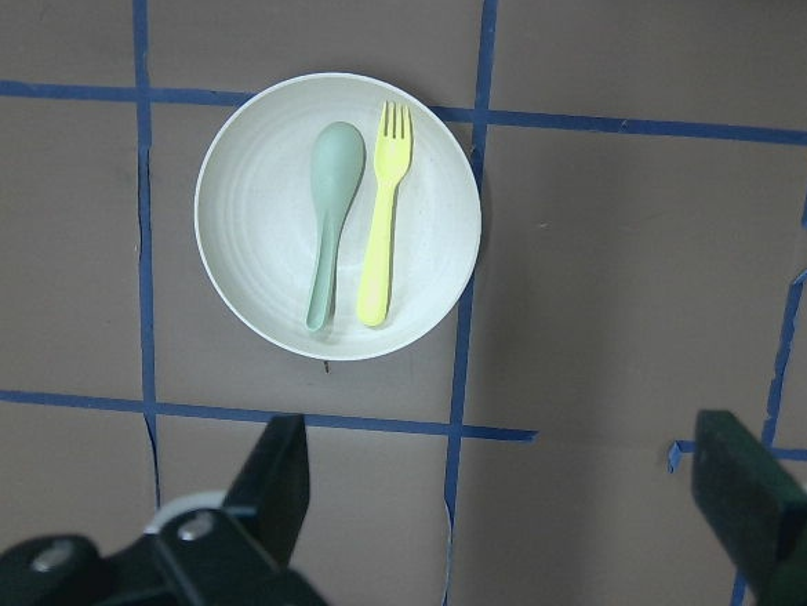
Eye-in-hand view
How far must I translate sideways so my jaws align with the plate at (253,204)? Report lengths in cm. I'd say 16.0 cm left.
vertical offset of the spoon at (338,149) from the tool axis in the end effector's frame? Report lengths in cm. You'd move 6.2 cm up.
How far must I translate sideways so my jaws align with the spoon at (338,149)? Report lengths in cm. I'd say 9.7 cm left.
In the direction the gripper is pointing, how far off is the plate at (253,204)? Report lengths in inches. About 12.0 in.
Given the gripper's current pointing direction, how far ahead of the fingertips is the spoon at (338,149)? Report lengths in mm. Estimated 301 mm.
